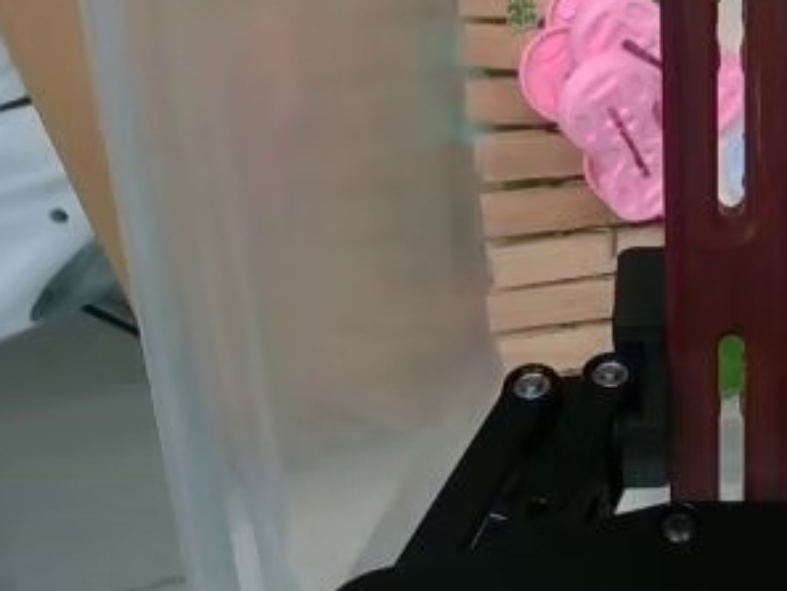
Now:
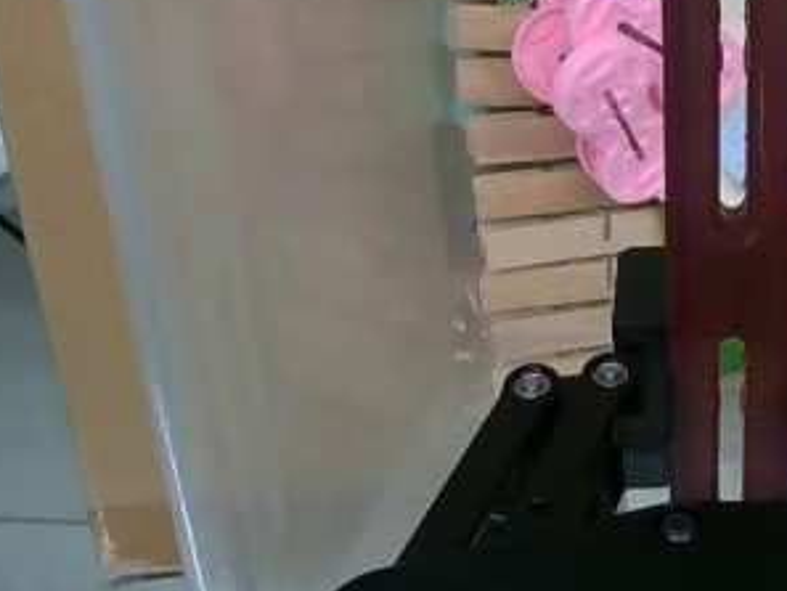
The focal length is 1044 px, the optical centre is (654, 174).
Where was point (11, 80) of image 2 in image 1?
[50, 93]
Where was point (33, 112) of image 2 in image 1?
[71, 113]
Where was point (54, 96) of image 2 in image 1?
[83, 97]
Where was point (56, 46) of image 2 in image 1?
[75, 58]
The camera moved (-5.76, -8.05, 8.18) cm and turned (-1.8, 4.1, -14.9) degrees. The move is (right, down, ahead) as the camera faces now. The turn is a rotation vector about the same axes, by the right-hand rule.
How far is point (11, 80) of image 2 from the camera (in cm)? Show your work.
Match in image 1: (50, 93)
Lens distortion: small
Corrected for the turn = (50, 93) rotated by (1.8, -4.1, 14.9) degrees = (-9, -115)
Shift in y = -115 - 80 = -195 px
Pixels from centre = -115 - 174 = -289 px
Depth = (focal length * move down - pixels from centre * move ahead) / shift = (1044 * (-8.05) - (-289) * 8.18) / (-195) = (-8404.2 - (-2364.02)) / (-195) = -6040.18 / (-195) = 31.0 cm
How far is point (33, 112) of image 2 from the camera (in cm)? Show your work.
Match in image 1: (71, 113)
Lens distortion: small
Corrected for the turn = (71, 113) rotated by (1.8, -4.1, 14.9) degrees = (9, -88)
Shift in y = -88 - 112 = -200 px
Pixels from centre = -88 - 174 = -262 px
Depth = (focal length * move down - pixels from centre * move ahead) / shift = (1044 * (-8.05) - (-262) * 8.18) / (-200) = (-8404.2 - (-2143.16)) / (-200) = -6261.04 / (-200) = 31.3 cm
